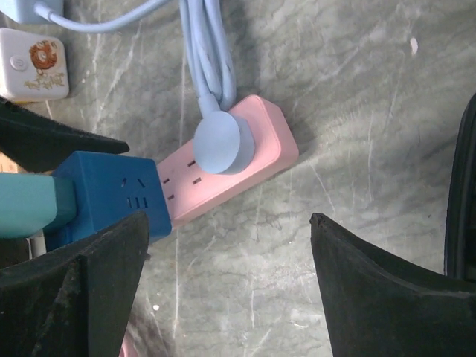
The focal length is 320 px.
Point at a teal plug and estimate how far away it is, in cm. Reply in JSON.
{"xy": [13, 204], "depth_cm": 16.3}
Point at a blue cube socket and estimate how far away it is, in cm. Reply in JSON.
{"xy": [115, 178], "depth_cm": 20.6}
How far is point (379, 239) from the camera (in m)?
0.191
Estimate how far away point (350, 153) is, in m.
0.192
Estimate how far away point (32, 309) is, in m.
0.067
